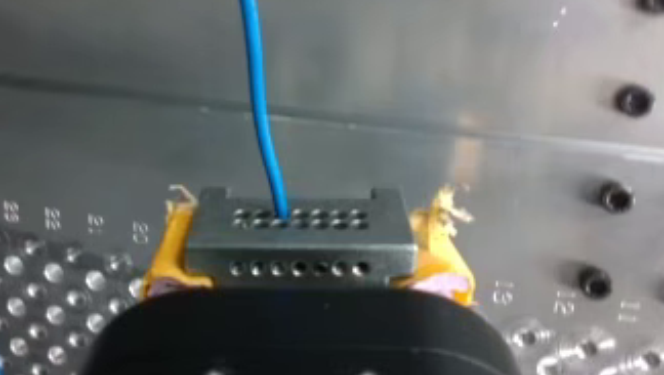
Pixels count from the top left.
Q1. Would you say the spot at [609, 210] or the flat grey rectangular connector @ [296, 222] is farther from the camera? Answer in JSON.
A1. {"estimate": "spot at [609, 210]"}

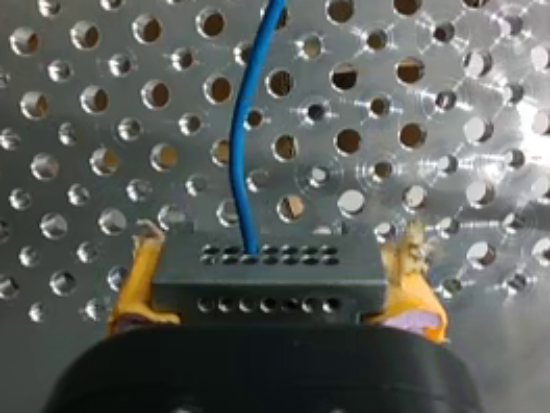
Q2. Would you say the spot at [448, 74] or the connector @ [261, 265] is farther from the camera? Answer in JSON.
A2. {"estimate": "spot at [448, 74]"}

